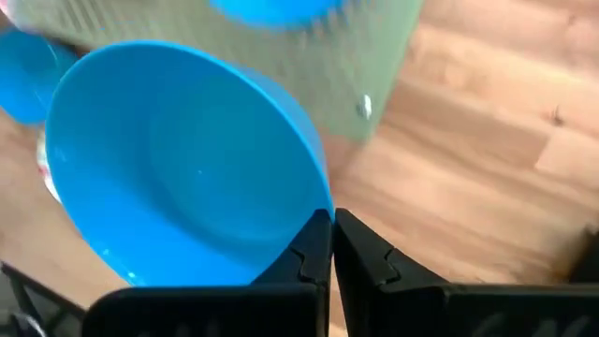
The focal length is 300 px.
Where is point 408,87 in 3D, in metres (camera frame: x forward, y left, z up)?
(0.313, -0.109, 0.085)

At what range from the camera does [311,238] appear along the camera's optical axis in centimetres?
7.9

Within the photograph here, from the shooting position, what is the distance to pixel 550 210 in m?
0.296

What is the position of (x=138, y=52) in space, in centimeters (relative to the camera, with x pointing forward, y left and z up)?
(10.3, 5.6, 4.0)

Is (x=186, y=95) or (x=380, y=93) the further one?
(x=380, y=93)

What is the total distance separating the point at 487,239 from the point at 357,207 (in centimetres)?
13.9

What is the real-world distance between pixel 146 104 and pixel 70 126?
1.13 inches

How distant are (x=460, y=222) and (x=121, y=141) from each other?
317mm

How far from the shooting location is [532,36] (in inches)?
11.02

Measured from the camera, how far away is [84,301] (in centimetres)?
48.2

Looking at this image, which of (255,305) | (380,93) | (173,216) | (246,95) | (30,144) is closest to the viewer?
(255,305)

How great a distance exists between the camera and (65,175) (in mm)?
124

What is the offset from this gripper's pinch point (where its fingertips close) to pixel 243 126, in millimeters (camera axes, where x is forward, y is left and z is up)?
(25, 37, 37)

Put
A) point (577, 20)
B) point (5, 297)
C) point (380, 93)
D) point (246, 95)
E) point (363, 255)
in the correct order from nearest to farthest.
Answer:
point (363, 255), point (246, 95), point (380, 93), point (577, 20), point (5, 297)

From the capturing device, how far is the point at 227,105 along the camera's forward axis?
0.130 metres

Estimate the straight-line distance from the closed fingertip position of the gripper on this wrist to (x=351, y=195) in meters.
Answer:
0.241

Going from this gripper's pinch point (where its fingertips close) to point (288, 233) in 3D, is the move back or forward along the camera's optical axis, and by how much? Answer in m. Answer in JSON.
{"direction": "forward", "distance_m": 0.036}

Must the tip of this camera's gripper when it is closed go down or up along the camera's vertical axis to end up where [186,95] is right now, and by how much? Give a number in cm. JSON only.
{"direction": "up", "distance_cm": 5.1}

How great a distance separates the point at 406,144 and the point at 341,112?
14.9cm

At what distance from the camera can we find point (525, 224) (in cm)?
30.4

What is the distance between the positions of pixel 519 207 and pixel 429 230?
0.297 ft

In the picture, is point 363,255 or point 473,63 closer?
point 363,255

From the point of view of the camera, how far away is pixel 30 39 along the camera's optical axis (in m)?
0.379

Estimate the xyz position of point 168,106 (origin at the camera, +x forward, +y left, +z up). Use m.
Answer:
(0.134, 0.060, 0.028)

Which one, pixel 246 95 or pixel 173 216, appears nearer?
pixel 246 95

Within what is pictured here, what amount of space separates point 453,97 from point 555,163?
115 mm

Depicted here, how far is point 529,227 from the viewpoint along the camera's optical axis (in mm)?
304
